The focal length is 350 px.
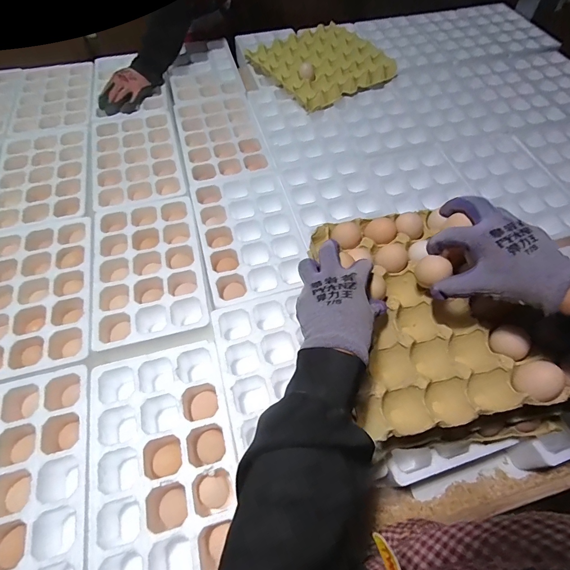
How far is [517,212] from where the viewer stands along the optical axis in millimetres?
714

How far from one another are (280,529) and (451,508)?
0.376 meters

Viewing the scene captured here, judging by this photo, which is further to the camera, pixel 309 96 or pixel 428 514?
pixel 309 96

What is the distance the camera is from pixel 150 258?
640 millimetres

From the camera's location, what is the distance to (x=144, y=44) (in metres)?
0.900

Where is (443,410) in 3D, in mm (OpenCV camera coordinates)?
(177, 140, 390)

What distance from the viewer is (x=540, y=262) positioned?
0.308 meters

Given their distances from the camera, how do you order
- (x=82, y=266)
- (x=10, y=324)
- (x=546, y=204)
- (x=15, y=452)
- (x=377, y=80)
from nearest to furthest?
1. (x=15, y=452)
2. (x=10, y=324)
3. (x=82, y=266)
4. (x=546, y=204)
5. (x=377, y=80)

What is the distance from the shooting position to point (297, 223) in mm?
676

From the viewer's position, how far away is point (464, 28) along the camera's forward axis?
3.839 feet

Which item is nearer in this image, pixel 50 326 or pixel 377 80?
pixel 50 326

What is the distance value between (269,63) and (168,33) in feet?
0.905

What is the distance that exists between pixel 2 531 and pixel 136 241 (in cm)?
45.2

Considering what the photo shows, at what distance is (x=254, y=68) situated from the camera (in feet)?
3.191

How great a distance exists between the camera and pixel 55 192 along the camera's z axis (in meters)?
0.719

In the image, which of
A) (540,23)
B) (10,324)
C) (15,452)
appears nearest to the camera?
(15,452)

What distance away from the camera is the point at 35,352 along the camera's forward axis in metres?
0.545

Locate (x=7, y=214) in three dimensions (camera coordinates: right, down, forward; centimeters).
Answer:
(-54.3, -13.7, 68.3)

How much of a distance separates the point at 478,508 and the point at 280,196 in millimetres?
612

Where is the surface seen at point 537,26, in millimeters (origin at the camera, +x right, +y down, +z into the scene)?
(868, -886, 1198)

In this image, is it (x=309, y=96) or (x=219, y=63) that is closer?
(x=309, y=96)

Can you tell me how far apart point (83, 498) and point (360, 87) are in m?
1.030

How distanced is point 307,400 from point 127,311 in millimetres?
394
